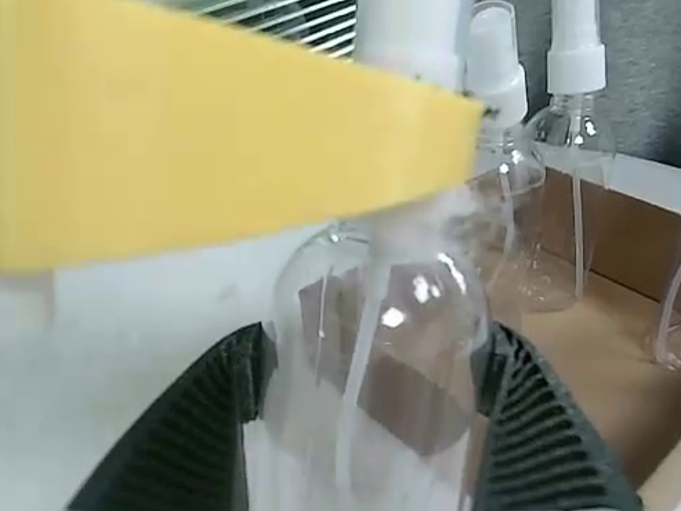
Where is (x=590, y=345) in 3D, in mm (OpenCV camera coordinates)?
(121, 44, 295)

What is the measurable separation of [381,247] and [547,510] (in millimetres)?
52

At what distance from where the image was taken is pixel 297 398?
0.409 ft

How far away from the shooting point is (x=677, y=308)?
0.871ft

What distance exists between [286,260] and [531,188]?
0.164m

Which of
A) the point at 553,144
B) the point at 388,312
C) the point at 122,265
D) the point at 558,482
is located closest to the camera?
the point at 558,482

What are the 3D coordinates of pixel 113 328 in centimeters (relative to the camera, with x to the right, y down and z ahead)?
(-11.5, 3.7, 32.6)

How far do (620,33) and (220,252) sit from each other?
0.281 metres

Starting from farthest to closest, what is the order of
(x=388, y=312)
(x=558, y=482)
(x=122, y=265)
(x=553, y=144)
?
1. (x=122, y=265)
2. (x=553, y=144)
3. (x=388, y=312)
4. (x=558, y=482)

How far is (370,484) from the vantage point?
0.423 ft

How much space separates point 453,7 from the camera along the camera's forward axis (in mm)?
94

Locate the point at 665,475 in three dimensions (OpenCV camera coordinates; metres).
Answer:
(0.101, 0.069, 0.187)

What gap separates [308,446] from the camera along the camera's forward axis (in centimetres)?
12.7

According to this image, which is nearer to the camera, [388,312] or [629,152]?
[388,312]

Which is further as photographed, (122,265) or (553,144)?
(122,265)

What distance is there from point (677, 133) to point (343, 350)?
36.0 cm

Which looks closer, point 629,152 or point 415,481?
point 415,481

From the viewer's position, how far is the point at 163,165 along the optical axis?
0.199 ft

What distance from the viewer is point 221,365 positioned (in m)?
0.118

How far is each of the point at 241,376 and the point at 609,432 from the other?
0.639ft

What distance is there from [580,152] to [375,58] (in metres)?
0.191

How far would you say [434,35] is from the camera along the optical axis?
0.309 feet

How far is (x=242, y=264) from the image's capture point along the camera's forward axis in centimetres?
37.1
